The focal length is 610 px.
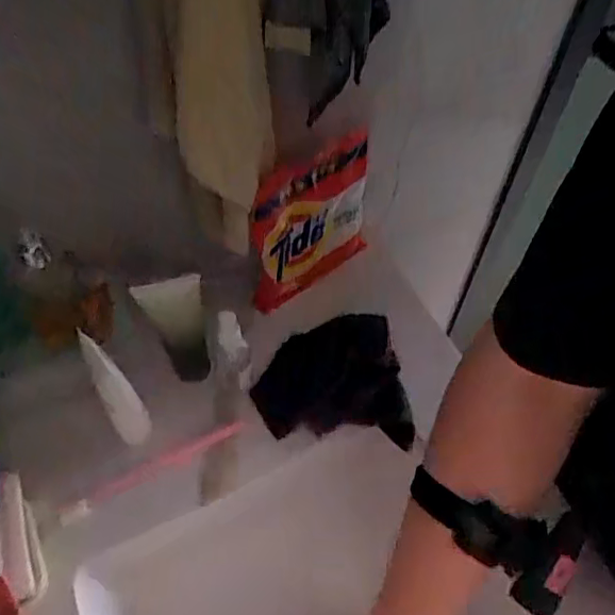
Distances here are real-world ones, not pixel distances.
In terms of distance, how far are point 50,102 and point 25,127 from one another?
74 mm

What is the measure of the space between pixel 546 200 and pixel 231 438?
63.7 centimetres

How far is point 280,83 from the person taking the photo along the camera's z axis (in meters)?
0.56

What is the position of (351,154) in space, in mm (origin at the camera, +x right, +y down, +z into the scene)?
(46, -159, 633)

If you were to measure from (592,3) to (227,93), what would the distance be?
17.98 inches

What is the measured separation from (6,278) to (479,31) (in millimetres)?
564

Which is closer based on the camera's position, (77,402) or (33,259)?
(33,259)

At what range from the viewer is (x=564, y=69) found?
744 millimetres

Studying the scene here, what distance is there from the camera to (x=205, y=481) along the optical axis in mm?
593

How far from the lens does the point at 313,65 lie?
1.699 ft

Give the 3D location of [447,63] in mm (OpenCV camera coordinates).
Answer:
(159, -277, 689)

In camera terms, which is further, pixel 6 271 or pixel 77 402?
pixel 77 402

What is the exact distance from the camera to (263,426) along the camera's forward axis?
619mm

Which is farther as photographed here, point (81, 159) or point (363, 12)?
point (81, 159)

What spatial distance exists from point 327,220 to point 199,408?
24.7 cm

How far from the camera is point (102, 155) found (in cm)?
66.9

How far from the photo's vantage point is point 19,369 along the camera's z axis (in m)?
0.58

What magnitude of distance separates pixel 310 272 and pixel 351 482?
0.24 metres

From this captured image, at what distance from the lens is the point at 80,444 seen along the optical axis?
62.8 cm

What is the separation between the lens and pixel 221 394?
26.50 inches

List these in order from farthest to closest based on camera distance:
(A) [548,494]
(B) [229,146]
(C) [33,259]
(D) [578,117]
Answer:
(D) [578,117] > (B) [229,146] > (C) [33,259] > (A) [548,494]

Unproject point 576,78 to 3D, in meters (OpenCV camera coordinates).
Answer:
(0.339, -0.290, 0.767)

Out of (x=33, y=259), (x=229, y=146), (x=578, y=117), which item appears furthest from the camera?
(x=578, y=117)
